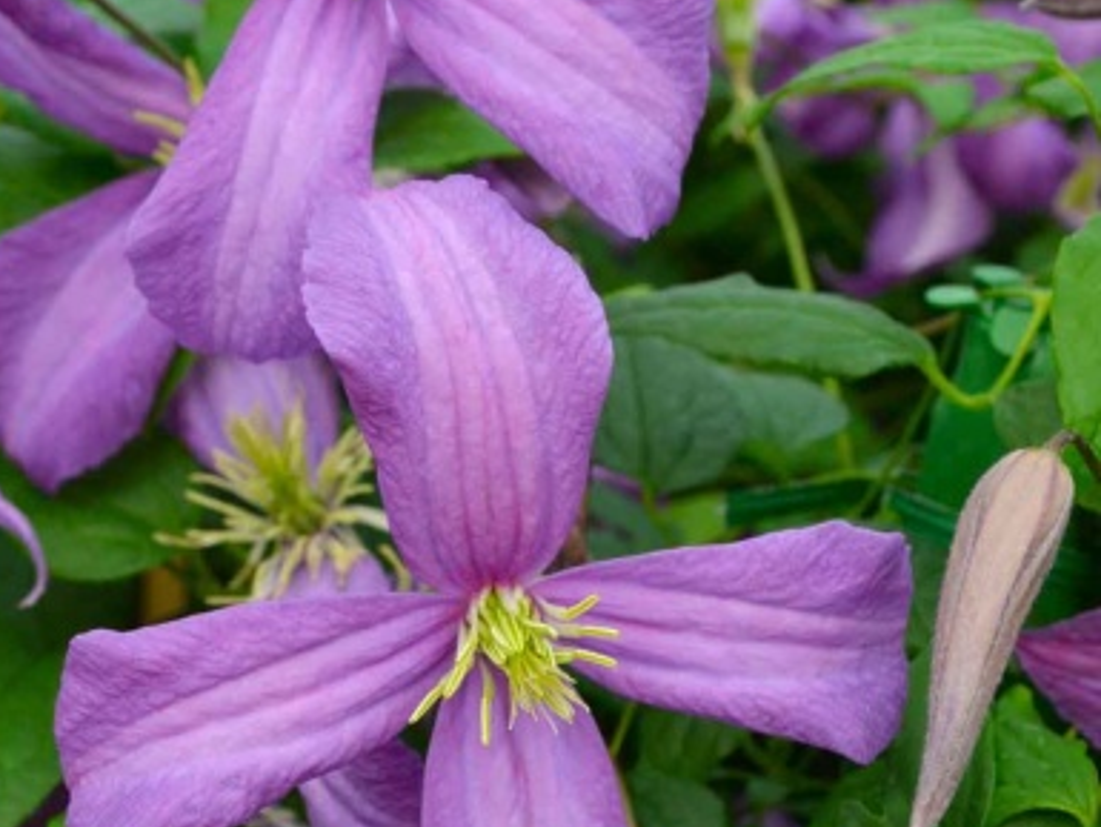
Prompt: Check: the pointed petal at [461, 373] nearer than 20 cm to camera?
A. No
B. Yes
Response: A

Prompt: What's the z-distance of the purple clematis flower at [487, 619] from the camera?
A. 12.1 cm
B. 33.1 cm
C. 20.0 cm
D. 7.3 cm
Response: B

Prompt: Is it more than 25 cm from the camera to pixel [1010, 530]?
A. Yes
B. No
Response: A

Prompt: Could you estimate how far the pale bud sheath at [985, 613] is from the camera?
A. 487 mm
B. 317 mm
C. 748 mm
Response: B

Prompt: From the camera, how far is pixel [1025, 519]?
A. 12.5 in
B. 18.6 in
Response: A

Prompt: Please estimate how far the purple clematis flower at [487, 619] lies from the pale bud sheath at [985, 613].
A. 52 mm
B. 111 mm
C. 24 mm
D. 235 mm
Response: A

